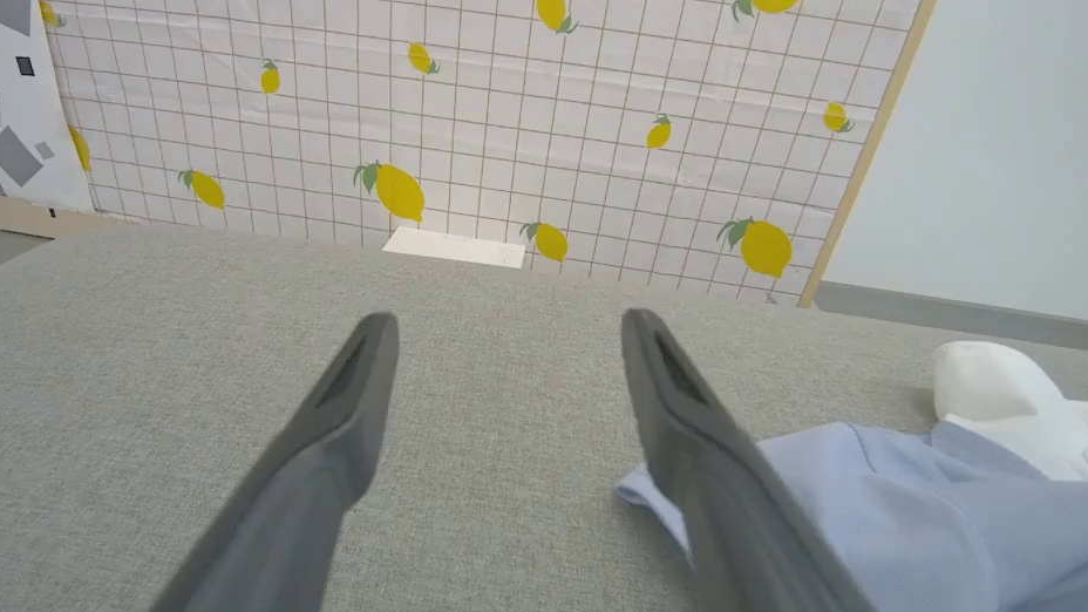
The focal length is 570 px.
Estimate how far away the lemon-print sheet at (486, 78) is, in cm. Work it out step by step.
True size ~ 120.1 cm
Edges: (43, 21), (870, 129)
Apparent size = sqrt((870 - 43)**2 + (129 - 21)**2) = 834 px
Depth = focal length * true size / apparent size = 570 * 120.1 / 834 = 82.1 cm
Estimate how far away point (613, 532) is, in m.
0.217
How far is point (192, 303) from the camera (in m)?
0.334
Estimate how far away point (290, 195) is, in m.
0.933
